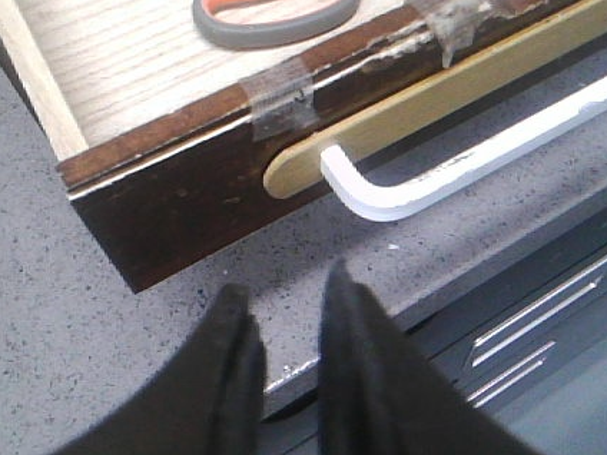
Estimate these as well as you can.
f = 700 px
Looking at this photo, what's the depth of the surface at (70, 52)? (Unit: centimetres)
Approx. 29.7 cm.
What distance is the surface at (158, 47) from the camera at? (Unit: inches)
Approx. 11.6 in.
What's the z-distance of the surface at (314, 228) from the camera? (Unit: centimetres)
Approx. 38.2 cm.
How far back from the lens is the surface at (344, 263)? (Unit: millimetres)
Approx. 363 mm.
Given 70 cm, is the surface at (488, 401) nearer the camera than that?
No.
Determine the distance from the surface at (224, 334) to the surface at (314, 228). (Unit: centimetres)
Approx. 28.1 cm.
